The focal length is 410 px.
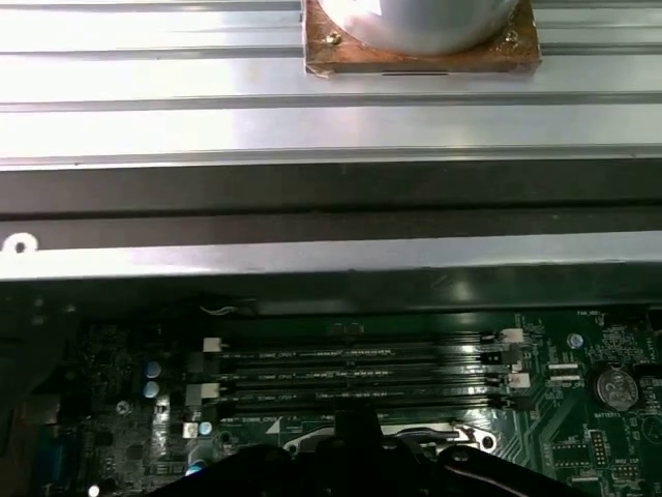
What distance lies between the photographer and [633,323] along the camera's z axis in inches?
8.45

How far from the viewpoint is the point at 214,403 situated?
0.190 m

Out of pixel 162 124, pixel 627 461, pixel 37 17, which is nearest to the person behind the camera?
pixel 627 461

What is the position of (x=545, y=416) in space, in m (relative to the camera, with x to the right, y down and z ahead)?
(0.107, 0.081, 0.201)

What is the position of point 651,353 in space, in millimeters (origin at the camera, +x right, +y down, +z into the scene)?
(167, 52, 210)

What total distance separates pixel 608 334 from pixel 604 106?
15.8 cm

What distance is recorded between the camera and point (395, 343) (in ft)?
0.683

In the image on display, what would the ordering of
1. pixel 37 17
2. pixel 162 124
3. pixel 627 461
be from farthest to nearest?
pixel 37 17 > pixel 162 124 > pixel 627 461

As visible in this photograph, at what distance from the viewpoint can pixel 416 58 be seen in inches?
10.59

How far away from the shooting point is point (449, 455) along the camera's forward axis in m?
0.109

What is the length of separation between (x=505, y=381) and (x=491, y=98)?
18.4 centimetres

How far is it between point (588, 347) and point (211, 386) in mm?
190

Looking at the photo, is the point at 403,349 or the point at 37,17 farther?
the point at 37,17

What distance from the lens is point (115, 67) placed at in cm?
27.5

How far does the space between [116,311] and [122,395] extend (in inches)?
1.96

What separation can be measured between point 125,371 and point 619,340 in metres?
0.254

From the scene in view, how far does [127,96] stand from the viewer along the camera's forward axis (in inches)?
10.62

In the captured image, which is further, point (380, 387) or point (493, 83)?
point (493, 83)

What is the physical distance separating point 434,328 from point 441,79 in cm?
17.0

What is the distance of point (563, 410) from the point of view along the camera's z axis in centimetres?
20.2

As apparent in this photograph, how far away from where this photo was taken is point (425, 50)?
0.868ft

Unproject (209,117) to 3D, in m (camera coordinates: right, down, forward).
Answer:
(-0.080, -0.089, 0.267)

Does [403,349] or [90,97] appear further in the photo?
[90,97]
